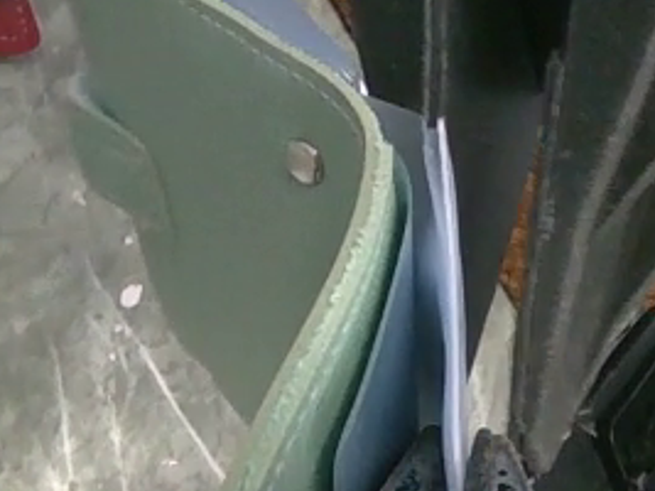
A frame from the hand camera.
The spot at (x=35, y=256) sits 28.4 cm from the camera.
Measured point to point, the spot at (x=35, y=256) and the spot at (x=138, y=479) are 6.3 cm apart.
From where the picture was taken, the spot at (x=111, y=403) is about 28.9 cm away.
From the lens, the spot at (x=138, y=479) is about 28.9 cm away.
